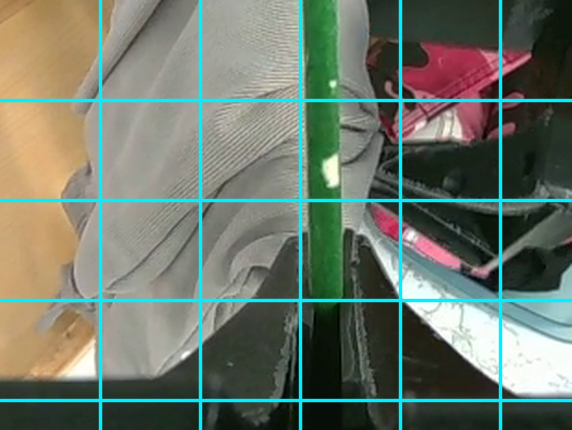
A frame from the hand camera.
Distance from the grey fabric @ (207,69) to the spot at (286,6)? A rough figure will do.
30 mm
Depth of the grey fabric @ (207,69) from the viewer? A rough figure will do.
209 mm
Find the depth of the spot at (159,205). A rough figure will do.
218 mm
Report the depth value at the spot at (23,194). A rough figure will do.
523 mm
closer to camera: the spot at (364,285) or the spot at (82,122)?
The spot at (364,285)
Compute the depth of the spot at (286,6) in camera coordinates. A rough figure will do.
199 mm
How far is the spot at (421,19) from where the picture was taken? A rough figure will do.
254 mm
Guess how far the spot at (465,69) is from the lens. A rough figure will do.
472 mm
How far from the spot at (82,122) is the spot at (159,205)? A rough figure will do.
357 mm
